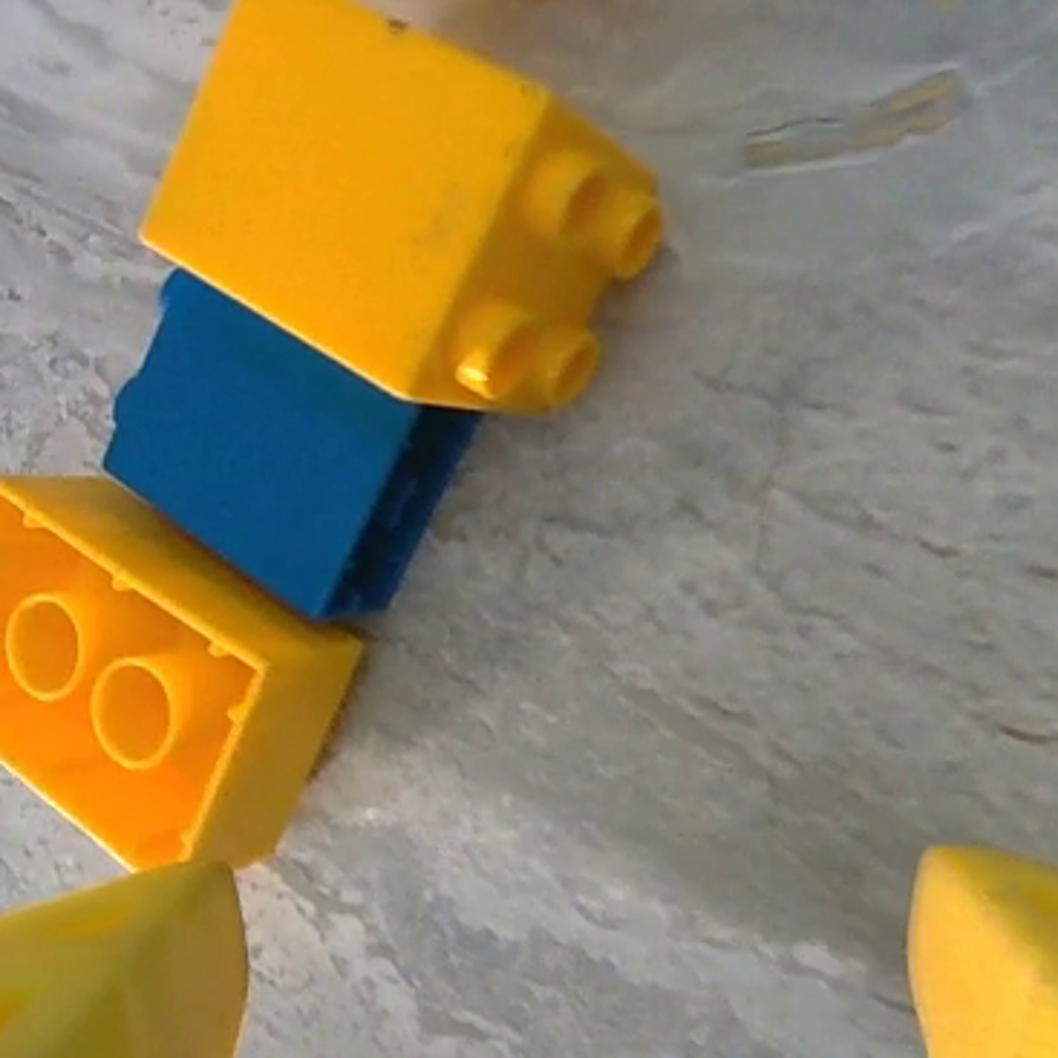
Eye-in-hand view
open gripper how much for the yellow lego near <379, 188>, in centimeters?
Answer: 3.1 centimeters
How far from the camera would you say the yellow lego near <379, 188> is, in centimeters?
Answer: 10.8 centimeters
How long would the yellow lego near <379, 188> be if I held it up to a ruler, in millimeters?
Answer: 47 millimeters
